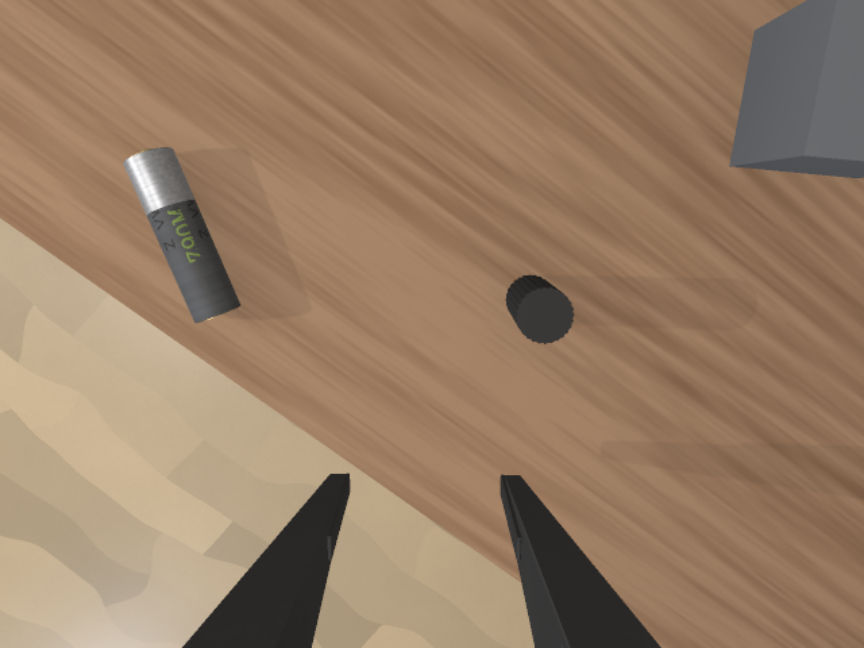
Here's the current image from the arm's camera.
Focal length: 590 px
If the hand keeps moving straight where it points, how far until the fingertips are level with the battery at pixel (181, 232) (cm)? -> Around 3 cm
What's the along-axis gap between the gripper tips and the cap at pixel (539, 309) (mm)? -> Around 9 mm
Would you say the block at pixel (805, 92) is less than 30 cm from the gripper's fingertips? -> Yes
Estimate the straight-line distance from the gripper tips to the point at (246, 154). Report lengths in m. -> Around 0.11 m
